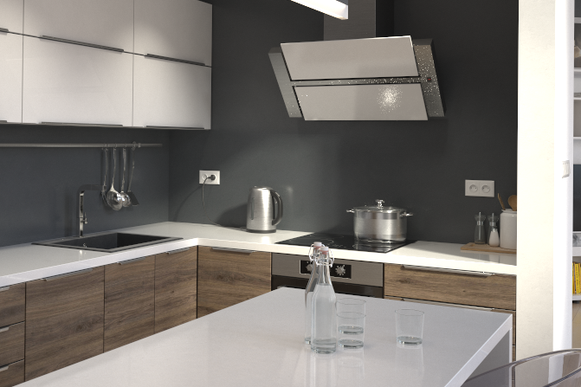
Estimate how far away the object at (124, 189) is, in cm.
451.7
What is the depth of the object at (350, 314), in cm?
202.4
